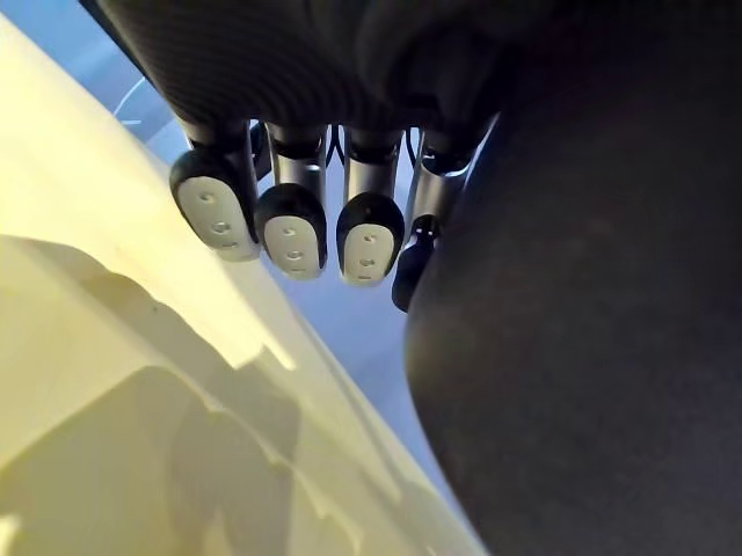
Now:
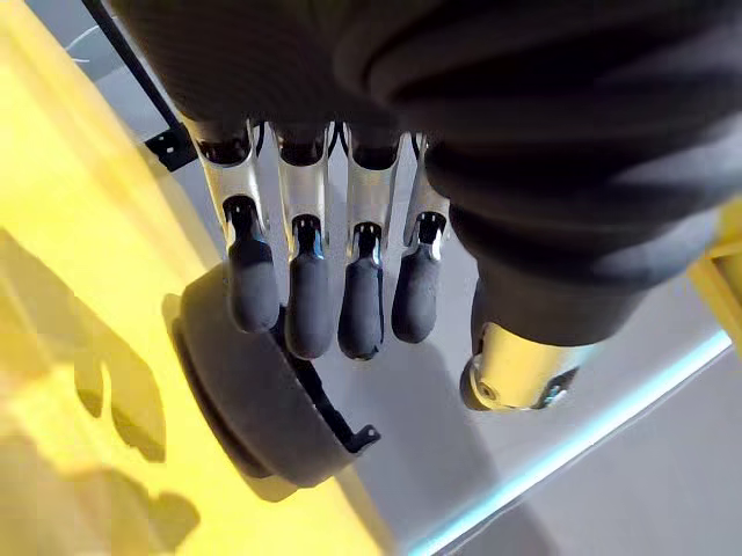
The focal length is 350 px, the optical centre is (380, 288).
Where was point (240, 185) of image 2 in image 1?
moved
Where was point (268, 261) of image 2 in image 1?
moved
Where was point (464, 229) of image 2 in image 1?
on the gripper
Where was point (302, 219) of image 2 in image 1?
moved
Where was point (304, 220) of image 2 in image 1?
moved
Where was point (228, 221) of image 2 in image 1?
moved
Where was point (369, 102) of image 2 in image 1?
on the gripper
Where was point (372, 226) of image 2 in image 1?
moved
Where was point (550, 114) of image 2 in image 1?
on the gripper
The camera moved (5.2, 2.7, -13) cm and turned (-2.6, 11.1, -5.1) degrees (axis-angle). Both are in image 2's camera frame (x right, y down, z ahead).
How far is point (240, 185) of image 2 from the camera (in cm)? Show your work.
Match in image 1: it moved, so can't triangulate
Estimated depth ≈ 11.3 cm
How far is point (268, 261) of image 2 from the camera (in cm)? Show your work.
Match in image 1: it moved, so can't triangulate
Estimated depth ≈ 12.5 cm
